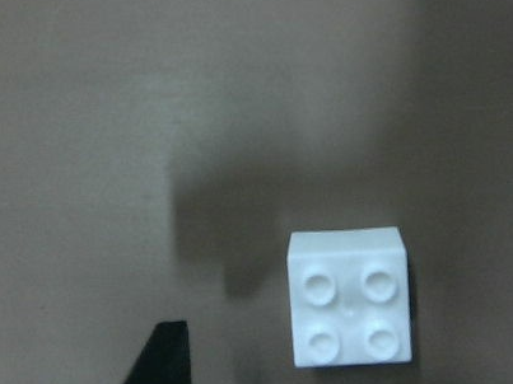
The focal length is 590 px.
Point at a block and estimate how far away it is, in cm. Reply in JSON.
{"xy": [346, 275], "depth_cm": 16.3}
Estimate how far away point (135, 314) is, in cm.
18.5
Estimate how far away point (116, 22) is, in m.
0.174
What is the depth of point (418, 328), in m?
0.184
